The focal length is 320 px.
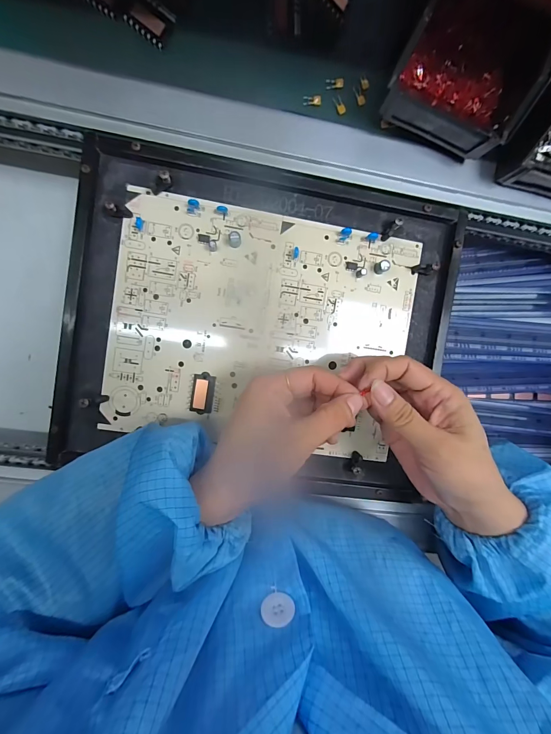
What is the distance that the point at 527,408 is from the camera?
420 mm

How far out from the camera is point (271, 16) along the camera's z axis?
0.854 ft

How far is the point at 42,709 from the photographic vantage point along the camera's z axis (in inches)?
6.19

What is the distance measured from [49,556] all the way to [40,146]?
34.2cm

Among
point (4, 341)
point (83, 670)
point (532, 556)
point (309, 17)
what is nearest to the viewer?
point (83, 670)

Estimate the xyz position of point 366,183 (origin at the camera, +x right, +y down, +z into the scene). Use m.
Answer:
(0.081, -0.165, 0.290)

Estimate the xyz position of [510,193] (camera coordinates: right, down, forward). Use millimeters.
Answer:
(214, -159, 295)

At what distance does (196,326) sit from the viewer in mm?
283

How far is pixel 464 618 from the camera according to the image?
0.20 meters

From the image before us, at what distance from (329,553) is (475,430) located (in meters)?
0.13

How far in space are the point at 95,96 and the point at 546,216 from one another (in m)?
0.42

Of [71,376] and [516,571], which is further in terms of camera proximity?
[71,376]

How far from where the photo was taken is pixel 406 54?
0.23 m

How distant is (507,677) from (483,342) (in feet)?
0.97

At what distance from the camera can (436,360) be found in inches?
11.78

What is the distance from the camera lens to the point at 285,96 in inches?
10.95

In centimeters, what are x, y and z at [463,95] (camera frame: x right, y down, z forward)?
(15.9, -23.0, 27.5)

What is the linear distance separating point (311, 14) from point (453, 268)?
23.9cm

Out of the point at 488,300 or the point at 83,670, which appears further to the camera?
the point at 488,300

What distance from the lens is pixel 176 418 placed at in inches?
11.31

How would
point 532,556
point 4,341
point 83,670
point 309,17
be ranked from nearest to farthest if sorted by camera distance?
point 83,670 → point 532,556 → point 309,17 → point 4,341

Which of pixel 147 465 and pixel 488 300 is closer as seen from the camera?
pixel 147 465

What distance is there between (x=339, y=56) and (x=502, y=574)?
1.398ft
